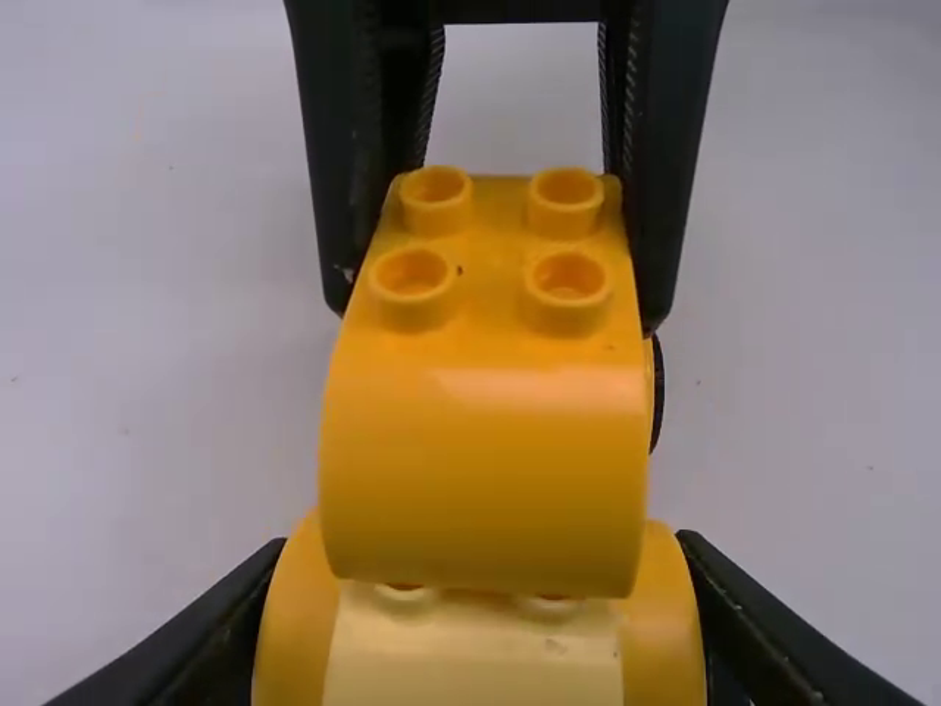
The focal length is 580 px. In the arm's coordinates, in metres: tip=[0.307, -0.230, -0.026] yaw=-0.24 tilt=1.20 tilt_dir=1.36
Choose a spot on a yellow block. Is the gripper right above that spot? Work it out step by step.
Yellow block: at (485, 434)
Where the gripper would land: (486, 566)
Offset right in the picture ≈ 0.003 m
Offset up in the picture ≈ -0.003 m
Picture right, in the arm's axes = (cos(yaw), sin(yaw)) = (cos(-0.24), sin(-0.24)) = (0.971, -0.238)
Picture up, in the arm's axes = (-sin(yaw), cos(yaw)) = (0.238, 0.971)
Move = offset right × picture right + offset up × picture up = 0.003 × (0.971, -0.238) + (-0.003) × (0.238, 0.971) = (0.002, -0.004) m
Goal = tip + move = (0.307, -0.230) + (0.002, -0.004) = (0.309, -0.234) m
Length of the move = √(0.002² + (-0.004)²) = 0.004 m
Lined up (within 0.02 m)? 0.004 < 0.02, so yes
